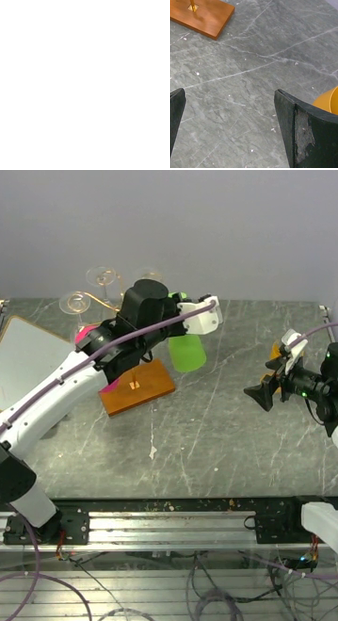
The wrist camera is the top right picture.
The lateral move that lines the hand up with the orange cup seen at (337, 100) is 18.1 cm to the right.
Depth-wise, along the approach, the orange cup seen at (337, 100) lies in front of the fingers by 5.0 cm.
